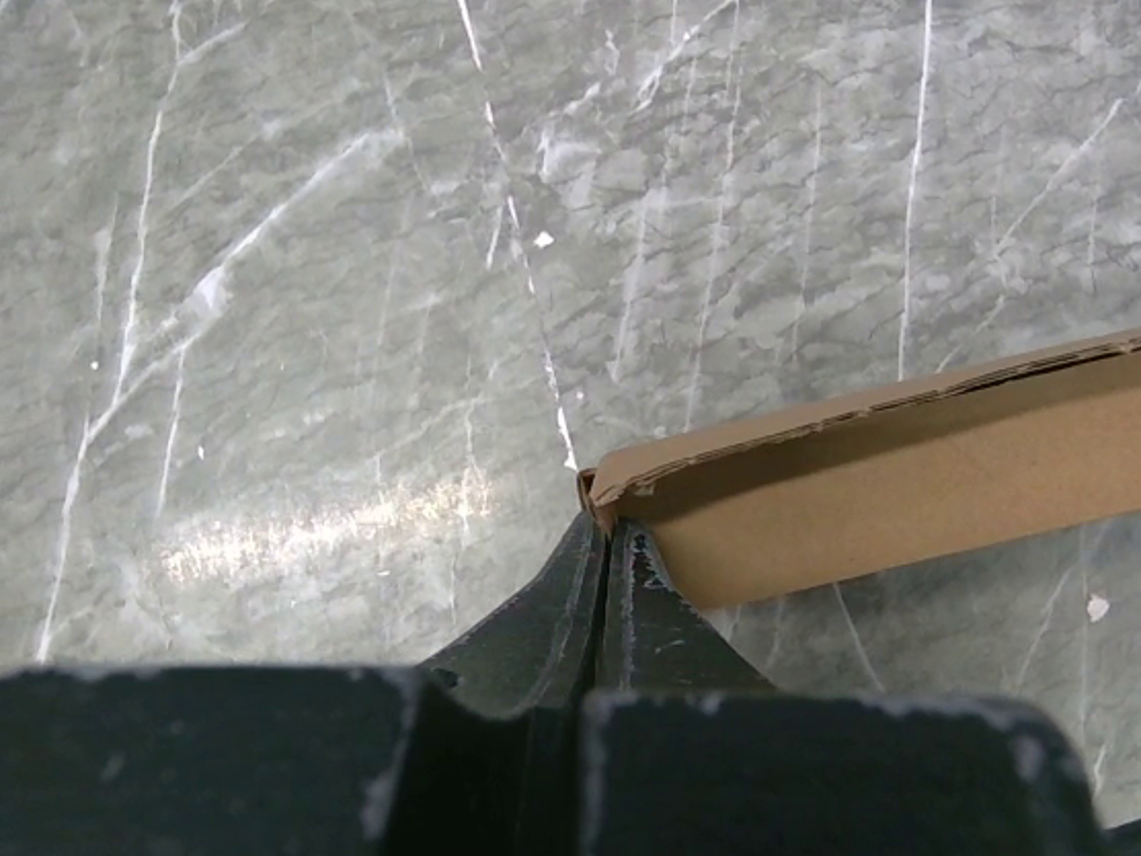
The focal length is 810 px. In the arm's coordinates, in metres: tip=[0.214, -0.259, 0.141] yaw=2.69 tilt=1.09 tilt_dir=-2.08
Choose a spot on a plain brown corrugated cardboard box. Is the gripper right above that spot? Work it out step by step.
Plain brown corrugated cardboard box: pixel (854, 485)
Spot straight below the gripper: (592, 568)
Gap right in the image: about 0.043 m
Gap up in the image: about 0.010 m
Image right, in the arm's axes = (cos(yaw), sin(yaw)) = (cos(2.69), sin(2.69)) = (-0.900, 0.436)
Image up, in the arm's axes = (-sin(yaw), cos(yaw)) = (-0.436, -0.900)
Move = gap right * image right + gap up * image up = 0.043 * (-0.900, 0.436) + 0.010 * (-0.436, -0.900) = (-0.043, 0.010) m
Target = tip + move = (0.214, -0.259) + (-0.043, 0.010) = (0.171, -0.249) m
Length of the move = sqrt((-0.043)^2 + 0.010^2) = 0.044 m
Lined up (within 0.02 m)? 0.044 >= 0.02, so no
